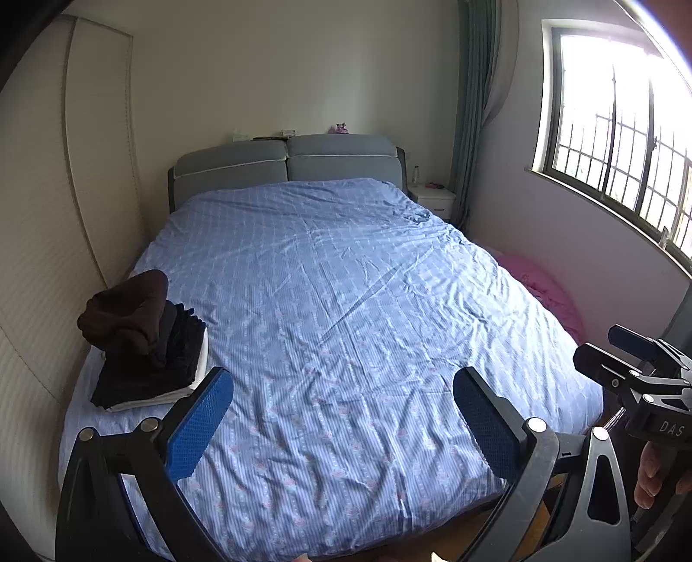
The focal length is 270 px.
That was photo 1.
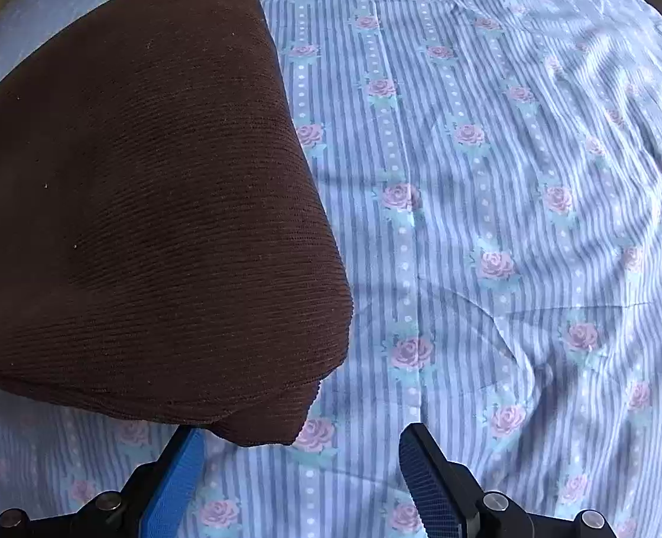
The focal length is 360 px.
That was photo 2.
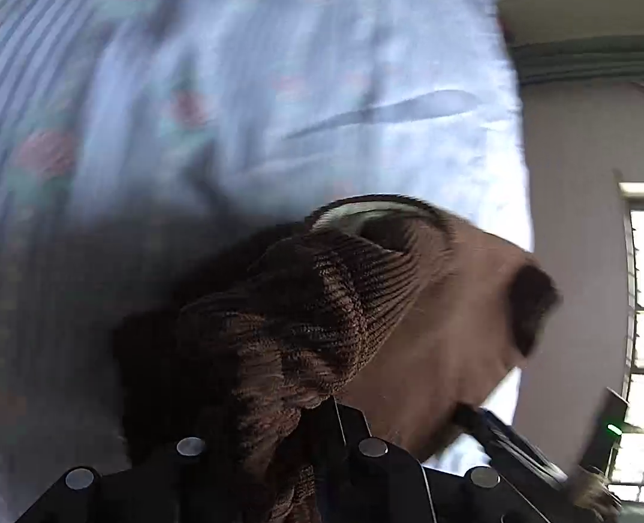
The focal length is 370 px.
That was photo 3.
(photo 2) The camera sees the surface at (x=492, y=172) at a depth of 0.20 meters.
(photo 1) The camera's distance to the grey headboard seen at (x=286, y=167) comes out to 1.81 meters.
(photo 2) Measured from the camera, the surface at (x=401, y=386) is 0.17 meters away.
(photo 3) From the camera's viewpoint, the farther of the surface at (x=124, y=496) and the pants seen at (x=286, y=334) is the pants seen at (x=286, y=334).
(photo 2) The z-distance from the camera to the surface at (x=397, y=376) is 0.18 meters.
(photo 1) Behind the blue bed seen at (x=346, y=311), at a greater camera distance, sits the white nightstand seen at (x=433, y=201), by 1.41 meters.
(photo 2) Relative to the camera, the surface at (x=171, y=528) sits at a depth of 0.07 meters.
